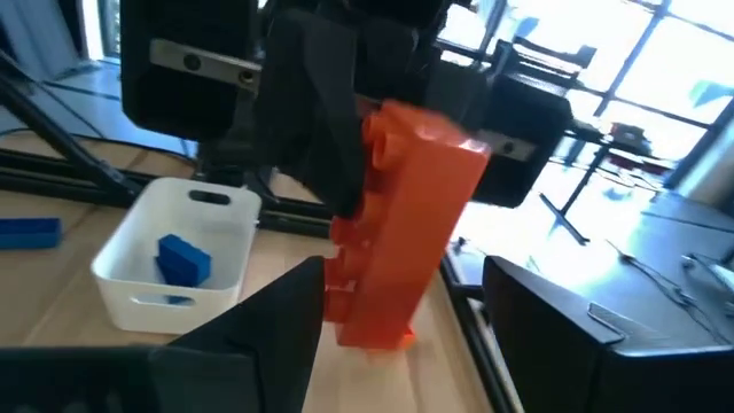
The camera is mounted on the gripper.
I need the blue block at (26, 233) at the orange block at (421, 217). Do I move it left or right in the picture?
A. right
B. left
A. right
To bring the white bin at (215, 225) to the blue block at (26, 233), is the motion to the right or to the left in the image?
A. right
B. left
B. left
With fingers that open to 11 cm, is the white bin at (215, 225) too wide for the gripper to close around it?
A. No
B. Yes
B. Yes
